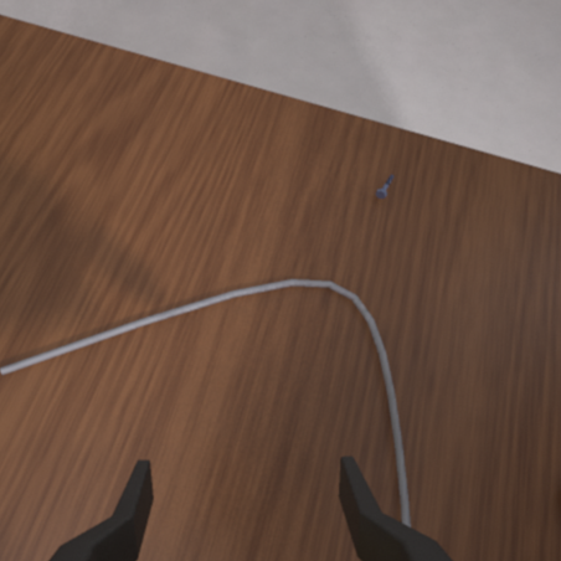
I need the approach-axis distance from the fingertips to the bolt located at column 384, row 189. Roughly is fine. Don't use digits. One hundred eighty millimetres.
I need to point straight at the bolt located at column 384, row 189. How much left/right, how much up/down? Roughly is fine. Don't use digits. Ninety-seven millimetres to the right and ninety millimetres up.
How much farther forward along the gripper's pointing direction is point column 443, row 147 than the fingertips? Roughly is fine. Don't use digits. Two hundred fourteen millimetres.
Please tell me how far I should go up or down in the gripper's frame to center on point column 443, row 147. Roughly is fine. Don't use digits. One hundred nineteen millimetres up.
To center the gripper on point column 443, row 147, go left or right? Right.
